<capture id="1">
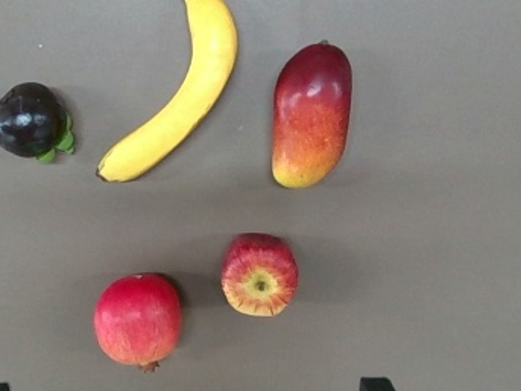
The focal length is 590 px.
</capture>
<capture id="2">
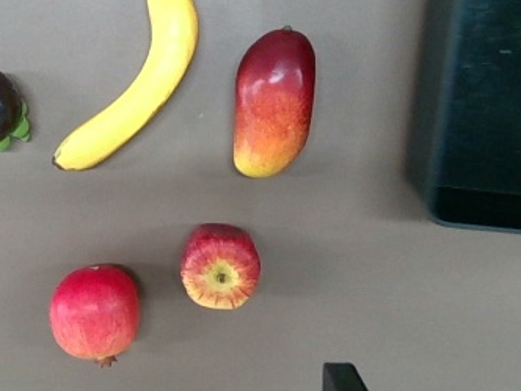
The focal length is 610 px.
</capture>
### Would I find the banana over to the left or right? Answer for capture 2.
left

